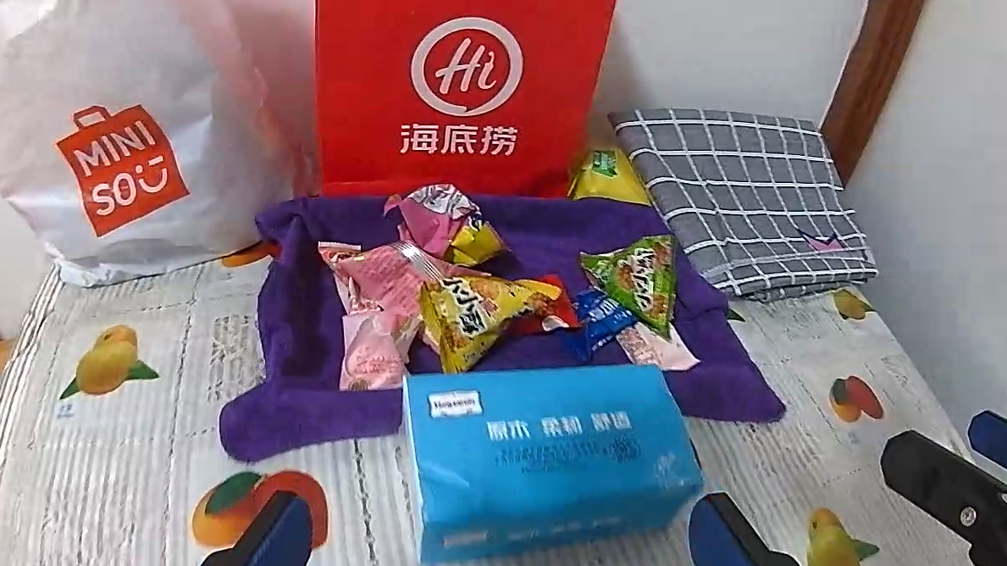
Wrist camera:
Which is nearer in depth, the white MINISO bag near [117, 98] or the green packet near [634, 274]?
It looks like the white MINISO bag is nearer.

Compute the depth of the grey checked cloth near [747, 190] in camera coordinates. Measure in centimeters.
The depth is 51.8 centimeters.

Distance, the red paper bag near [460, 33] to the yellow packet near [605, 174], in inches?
8.4 inches

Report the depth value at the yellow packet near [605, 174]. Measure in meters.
The yellow packet near [605, 174] sits about 0.482 meters away.

